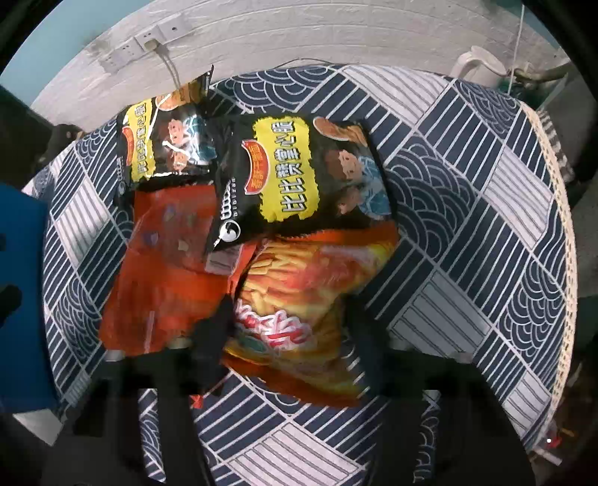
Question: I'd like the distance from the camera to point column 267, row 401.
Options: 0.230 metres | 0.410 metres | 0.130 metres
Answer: 0.130 metres

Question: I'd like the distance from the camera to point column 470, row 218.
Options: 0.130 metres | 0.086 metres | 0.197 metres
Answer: 0.130 metres

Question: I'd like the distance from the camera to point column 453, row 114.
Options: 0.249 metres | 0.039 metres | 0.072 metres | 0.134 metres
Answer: 0.134 metres

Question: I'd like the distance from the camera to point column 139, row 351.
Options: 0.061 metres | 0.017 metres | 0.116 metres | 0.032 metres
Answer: 0.116 metres

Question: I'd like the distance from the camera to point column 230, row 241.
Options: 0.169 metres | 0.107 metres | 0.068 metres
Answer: 0.107 metres

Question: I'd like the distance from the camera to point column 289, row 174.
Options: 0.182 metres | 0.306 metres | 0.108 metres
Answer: 0.108 metres

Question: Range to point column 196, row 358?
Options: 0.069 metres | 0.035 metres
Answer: 0.069 metres

